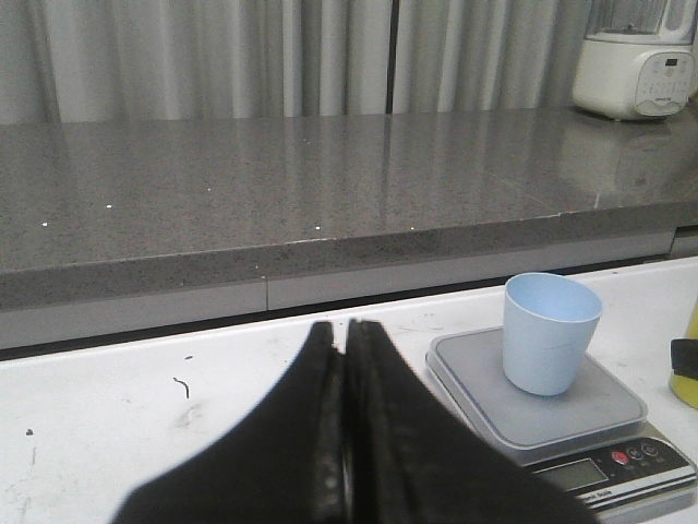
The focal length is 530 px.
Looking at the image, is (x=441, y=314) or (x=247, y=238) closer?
(x=247, y=238)

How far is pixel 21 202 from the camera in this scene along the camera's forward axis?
663mm

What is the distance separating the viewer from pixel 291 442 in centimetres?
7.1

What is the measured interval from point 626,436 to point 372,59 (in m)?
0.940

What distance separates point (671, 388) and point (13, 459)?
0.586m

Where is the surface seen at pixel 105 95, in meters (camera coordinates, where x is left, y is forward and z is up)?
(0.484, 1.065, 0.281)

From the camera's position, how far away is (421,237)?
2.049 feet

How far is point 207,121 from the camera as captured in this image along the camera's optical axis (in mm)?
1099

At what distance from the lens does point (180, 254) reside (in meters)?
0.548

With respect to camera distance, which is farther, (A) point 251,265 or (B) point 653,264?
(B) point 653,264

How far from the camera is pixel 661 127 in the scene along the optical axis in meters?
1.164

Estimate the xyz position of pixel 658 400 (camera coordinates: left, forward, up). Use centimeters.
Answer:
(-29.0, 50.8, -15.3)

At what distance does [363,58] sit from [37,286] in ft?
2.806

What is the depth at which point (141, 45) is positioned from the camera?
1049mm

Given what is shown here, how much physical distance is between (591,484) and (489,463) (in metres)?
0.393

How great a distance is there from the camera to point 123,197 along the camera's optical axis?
688 mm

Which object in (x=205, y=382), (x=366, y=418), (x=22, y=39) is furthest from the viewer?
(x=22, y=39)

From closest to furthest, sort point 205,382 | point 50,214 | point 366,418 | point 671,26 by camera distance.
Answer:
point 366,418, point 205,382, point 50,214, point 671,26

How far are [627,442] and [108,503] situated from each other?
1.309ft

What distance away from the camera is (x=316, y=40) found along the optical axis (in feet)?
3.754

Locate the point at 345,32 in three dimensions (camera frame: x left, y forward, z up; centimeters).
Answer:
(1.0, 115.2, 44.0)

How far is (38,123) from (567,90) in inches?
47.71
